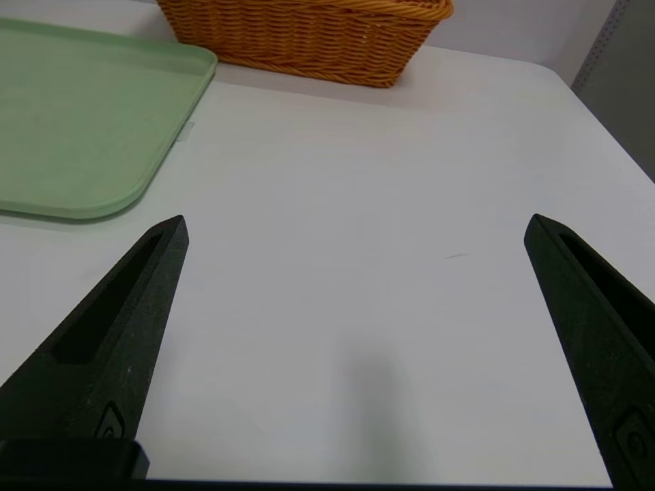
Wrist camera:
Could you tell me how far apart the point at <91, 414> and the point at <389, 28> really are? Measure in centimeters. about 40.7 centimeters
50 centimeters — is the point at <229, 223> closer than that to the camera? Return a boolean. true
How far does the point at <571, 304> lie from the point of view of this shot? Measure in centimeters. about 9.7 centimeters
